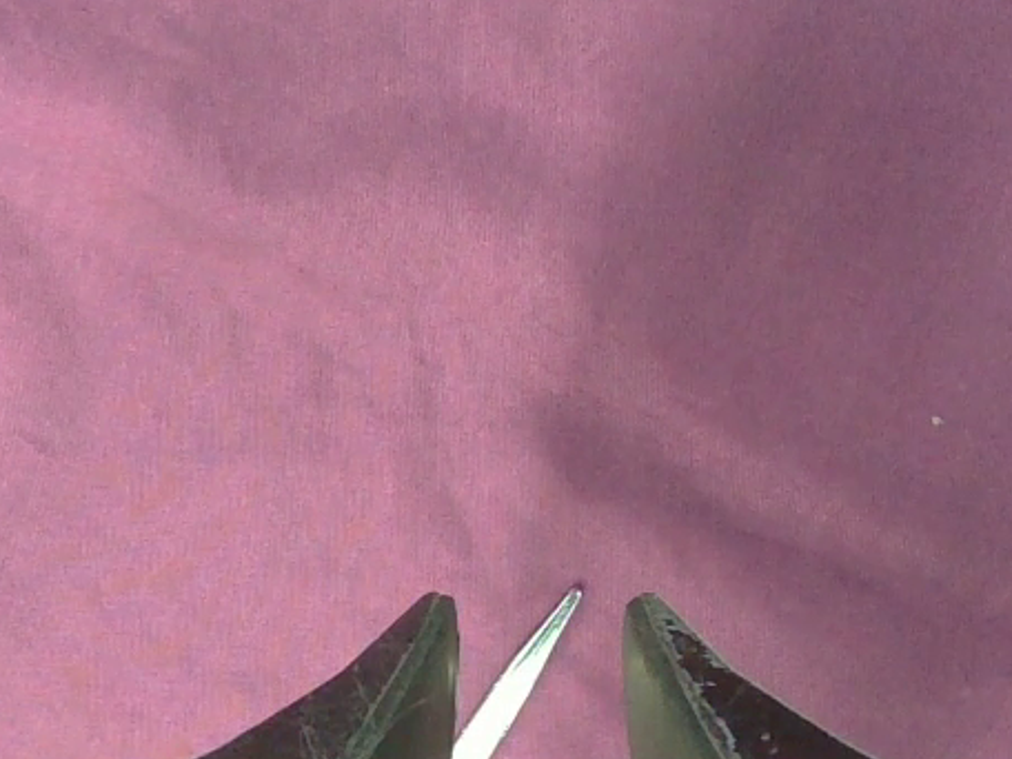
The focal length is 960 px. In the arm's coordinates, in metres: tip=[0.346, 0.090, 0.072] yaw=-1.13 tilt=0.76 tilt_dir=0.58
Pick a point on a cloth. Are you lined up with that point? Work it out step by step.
Cloth: at (864, 298)
Where the gripper would land, going straight down: (581, 541)
Error right in the picture ≈ 0.059 m
Error up in the picture ≈ 0.052 m
Picture right, in the arm's axes = (cos(yaw), sin(yaw)) = (cos(-1.13), sin(-1.13)) = (0.427, -0.904)
Picture up, in the arm's axes = (-sin(yaw), cos(yaw)) = (0.904, 0.427)
Move = error right × picture right + error up × picture up = 0.059 × (0.427, -0.904) + 0.052 × (0.904, 0.427) = (0.072, -0.031) m
New position = tip + move = (0.346, 0.090) + (0.072, -0.031) = (0.418, 0.059) m
Distance to move = √(0.072² + (-0.031)²) = 0.078 m
Lined up (within 0.02 m)? 0.078 ≥ 0.02, so no
